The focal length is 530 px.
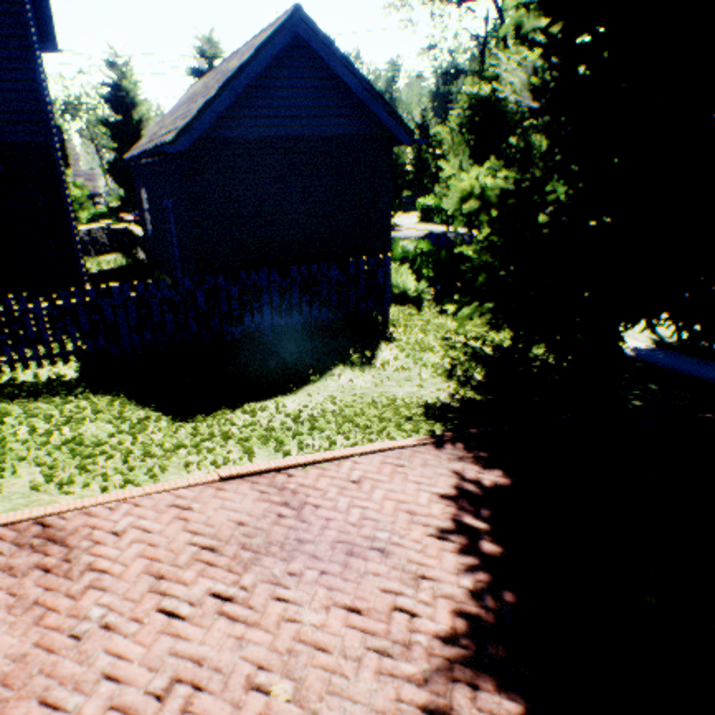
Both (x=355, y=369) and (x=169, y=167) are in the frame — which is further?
(x=169, y=167)

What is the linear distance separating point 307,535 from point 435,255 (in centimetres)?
1448

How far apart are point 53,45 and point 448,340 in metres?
16.8

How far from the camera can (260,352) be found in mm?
9859

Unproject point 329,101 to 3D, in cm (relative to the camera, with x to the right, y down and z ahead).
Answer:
(-70, -568, 1278)

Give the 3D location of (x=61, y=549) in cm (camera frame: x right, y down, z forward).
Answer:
(-279, 181, 454)

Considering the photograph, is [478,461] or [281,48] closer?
[478,461]

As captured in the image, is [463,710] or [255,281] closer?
[463,710]

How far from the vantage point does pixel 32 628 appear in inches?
143

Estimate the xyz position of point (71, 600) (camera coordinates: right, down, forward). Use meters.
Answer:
(-2.36, 2.00, 3.94)

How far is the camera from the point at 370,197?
547 inches

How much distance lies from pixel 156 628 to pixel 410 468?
3.74m

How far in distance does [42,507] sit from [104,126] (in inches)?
1361

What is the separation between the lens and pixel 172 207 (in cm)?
1352

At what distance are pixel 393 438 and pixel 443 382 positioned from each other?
9.25 ft

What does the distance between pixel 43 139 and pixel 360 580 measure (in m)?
10.5

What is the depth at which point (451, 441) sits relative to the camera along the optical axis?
7588mm

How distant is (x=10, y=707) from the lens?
2997 millimetres

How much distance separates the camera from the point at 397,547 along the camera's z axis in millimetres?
5026

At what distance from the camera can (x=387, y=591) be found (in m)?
4.39

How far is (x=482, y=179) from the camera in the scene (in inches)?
389

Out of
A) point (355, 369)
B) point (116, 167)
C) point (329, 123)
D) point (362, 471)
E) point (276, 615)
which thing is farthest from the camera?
point (116, 167)

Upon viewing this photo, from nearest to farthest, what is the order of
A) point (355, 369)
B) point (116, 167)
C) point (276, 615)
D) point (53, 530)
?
point (276, 615), point (53, 530), point (355, 369), point (116, 167)
